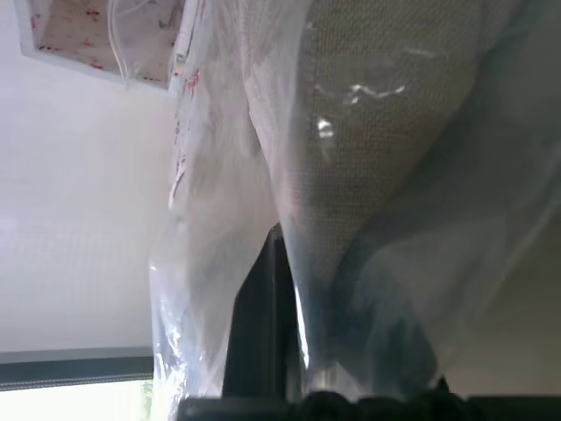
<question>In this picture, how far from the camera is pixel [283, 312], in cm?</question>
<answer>6.8 centimeters</answer>
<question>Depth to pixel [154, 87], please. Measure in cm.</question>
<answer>48.6 centimeters</answer>
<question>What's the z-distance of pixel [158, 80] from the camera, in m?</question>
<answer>0.484 meters</answer>
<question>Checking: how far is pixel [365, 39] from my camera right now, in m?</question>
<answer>0.071 meters</answer>
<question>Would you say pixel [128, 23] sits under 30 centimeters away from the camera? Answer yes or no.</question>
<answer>No</answer>
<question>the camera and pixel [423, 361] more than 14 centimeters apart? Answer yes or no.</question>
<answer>No</answer>
